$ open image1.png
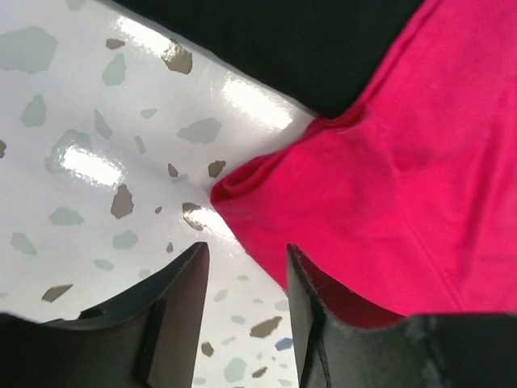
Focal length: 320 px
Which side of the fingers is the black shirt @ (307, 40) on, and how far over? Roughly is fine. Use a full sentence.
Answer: The TCP must translate sideways to align with the black shirt @ (307, 40), by 0.03 metres to the right.
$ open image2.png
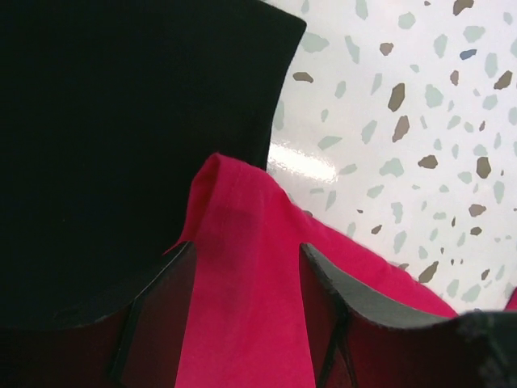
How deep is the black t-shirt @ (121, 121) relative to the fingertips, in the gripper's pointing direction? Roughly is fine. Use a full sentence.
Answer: The approach depth from the fingertips to the black t-shirt @ (121, 121) is about 0.05 metres.
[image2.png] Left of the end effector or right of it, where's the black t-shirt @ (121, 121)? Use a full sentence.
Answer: The black t-shirt @ (121, 121) is positioned to the gripper's left.
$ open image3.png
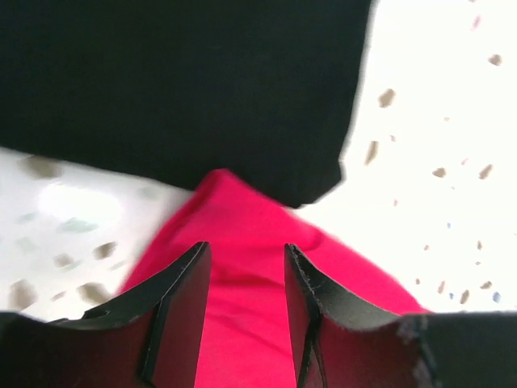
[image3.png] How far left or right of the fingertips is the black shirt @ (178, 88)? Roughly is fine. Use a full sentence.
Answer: The side-to-side move that centers the gripper on the black shirt @ (178, 88) is 0.04 metres to the left.
